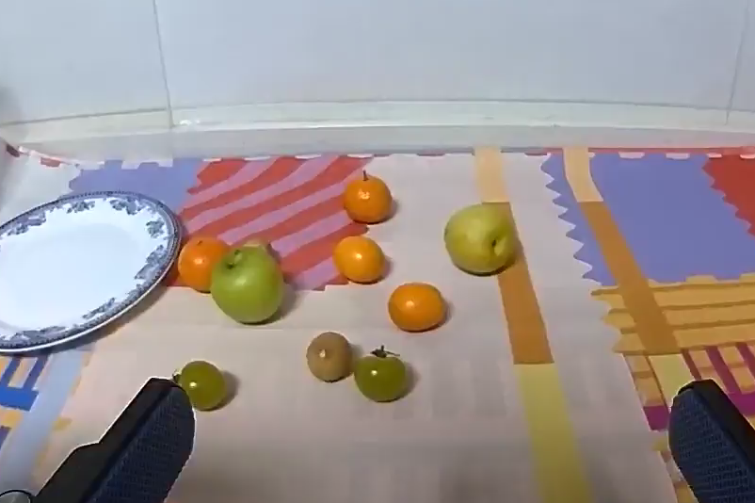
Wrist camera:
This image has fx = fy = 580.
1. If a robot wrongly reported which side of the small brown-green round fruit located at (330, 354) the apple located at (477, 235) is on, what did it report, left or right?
left
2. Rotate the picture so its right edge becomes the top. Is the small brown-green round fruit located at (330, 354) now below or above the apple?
below
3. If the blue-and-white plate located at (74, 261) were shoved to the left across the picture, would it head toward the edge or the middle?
the edge
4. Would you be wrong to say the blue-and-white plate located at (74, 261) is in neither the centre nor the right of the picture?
no
